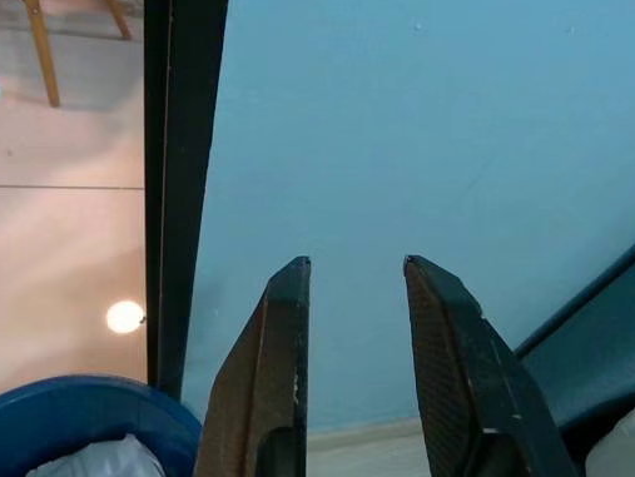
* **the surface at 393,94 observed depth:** 10.3 inches
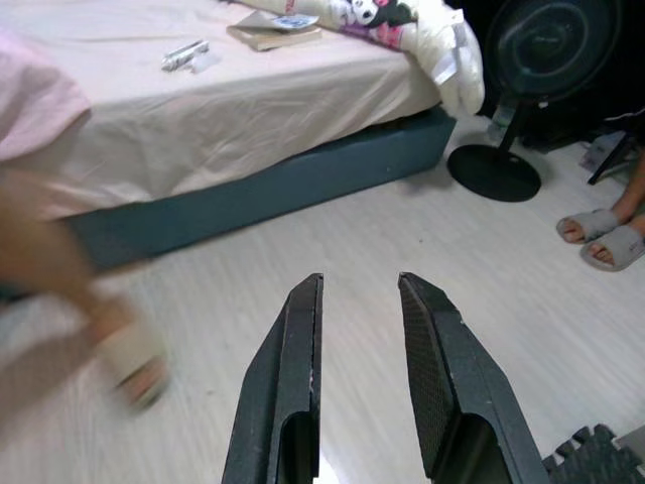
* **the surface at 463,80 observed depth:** 41.5 inches
